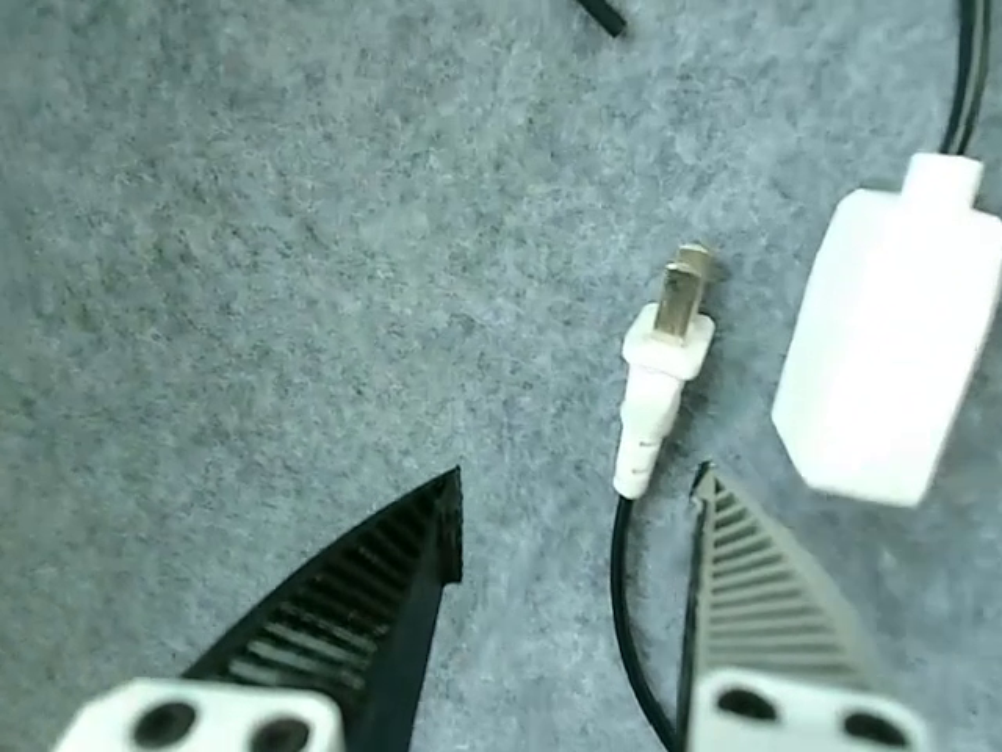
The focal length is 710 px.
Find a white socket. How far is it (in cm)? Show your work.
Pixel: (890, 354)
Opposite edges: (836, 492), (948, 156)
Size in the image = √((948 - 836)² + (492 - 156)²) = 354 px
Physical size ≈ 5.6 cm
Depth = focal length · physical size / size in the image = 710 · 5.6 / 354 = 11.2 cm
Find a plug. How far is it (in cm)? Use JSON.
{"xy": [661, 367], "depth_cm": 12.9}
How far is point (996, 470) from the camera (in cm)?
14.0
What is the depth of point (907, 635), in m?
0.157
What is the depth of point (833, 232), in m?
0.128
